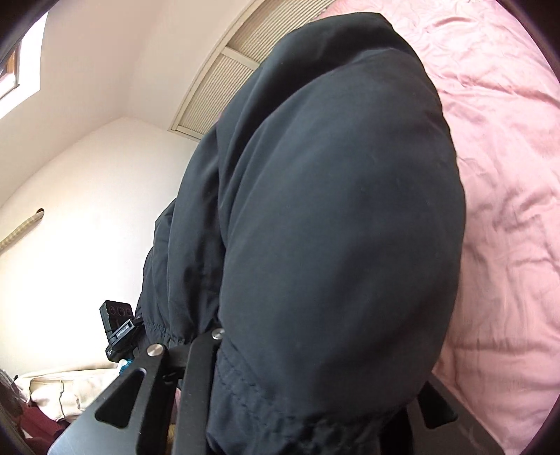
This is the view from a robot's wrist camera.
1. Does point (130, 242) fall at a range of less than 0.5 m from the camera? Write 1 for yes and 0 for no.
0
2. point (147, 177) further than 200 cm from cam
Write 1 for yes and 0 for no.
0
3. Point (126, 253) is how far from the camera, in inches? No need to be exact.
38
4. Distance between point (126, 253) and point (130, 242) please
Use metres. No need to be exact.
0.07
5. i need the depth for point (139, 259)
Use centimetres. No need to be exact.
102
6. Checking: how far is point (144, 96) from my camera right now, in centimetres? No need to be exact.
102
